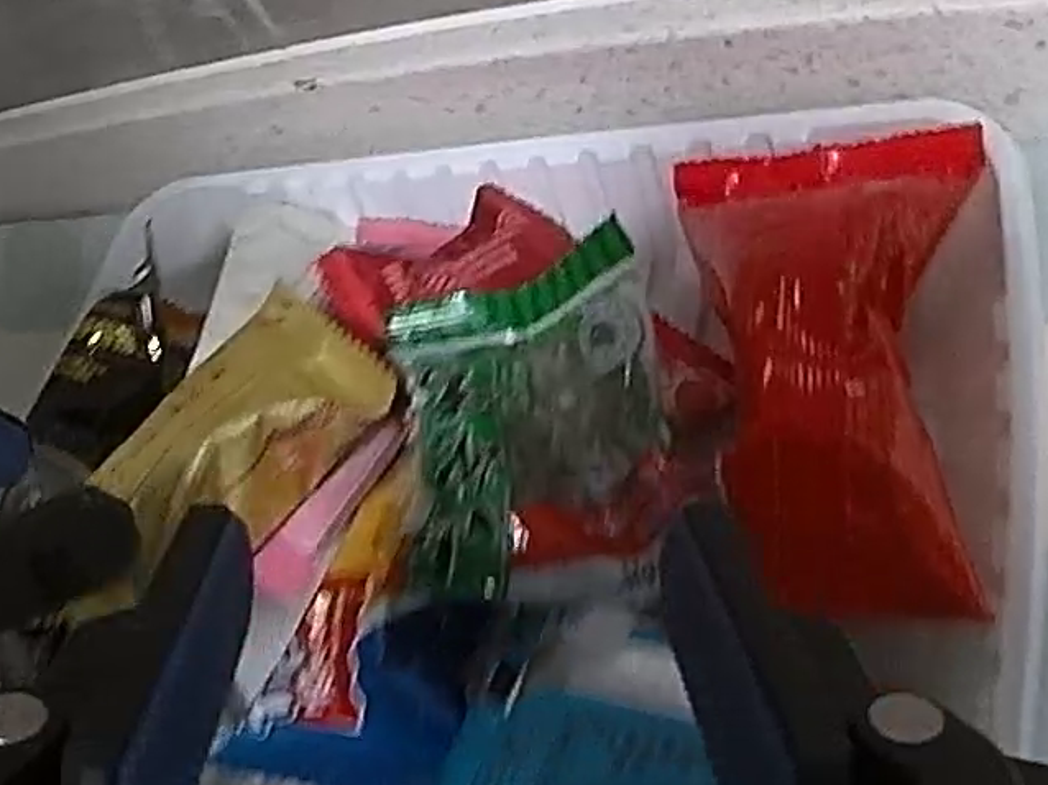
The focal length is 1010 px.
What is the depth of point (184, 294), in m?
0.32
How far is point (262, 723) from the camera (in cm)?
19.0
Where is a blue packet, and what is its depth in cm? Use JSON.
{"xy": [562, 780], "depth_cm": 14.2}
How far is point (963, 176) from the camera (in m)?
0.20
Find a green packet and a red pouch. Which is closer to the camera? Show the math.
Green packet: at (534, 388), depth ≈ 19.4 cm
Red pouch: at (508, 238), depth ≈ 24.4 cm
Compare the depths: 19.4 < 24.4
Closer to the camera: green packet
